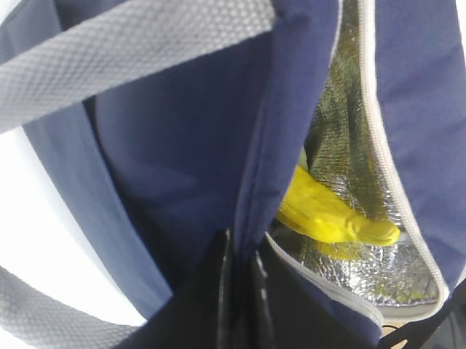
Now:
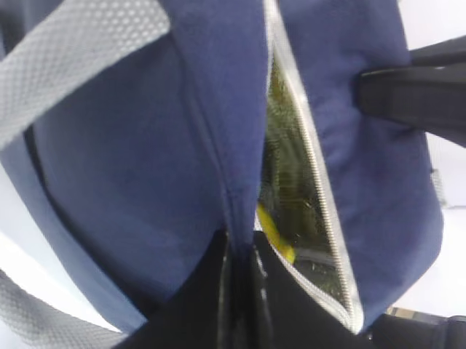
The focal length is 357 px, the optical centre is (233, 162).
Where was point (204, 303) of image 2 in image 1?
on the gripper
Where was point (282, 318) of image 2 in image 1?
on the gripper
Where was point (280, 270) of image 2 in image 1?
on the gripper
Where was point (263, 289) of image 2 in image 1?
on the gripper
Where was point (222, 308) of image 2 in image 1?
on the gripper
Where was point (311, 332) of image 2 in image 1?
on the gripper
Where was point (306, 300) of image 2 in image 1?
on the gripper
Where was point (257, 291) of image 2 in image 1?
on the gripper
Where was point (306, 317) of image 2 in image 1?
on the gripper
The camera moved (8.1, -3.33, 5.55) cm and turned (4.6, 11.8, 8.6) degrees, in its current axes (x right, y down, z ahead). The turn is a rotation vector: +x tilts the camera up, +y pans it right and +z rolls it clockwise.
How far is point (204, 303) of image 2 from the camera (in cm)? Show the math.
In image 1: it moves with the camera, so can't triangulate
Depth by eye ≈ 7.5 cm
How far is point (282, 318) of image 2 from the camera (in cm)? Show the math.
In image 1: it moves with the camera, so can't triangulate
Depth by eye ≈ 7.0 cm
